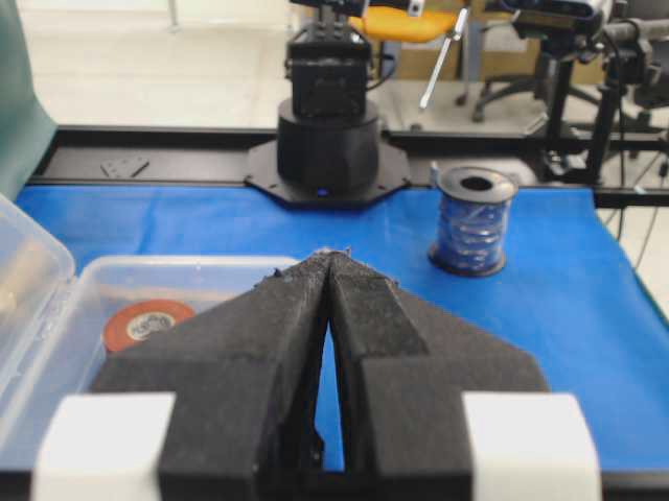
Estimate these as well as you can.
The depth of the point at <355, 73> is 657 mm.
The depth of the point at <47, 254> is 493 mm.
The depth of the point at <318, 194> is 704 mm.
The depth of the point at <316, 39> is 655 mm.
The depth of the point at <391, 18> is 2557 mm.
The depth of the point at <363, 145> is 695 mm.
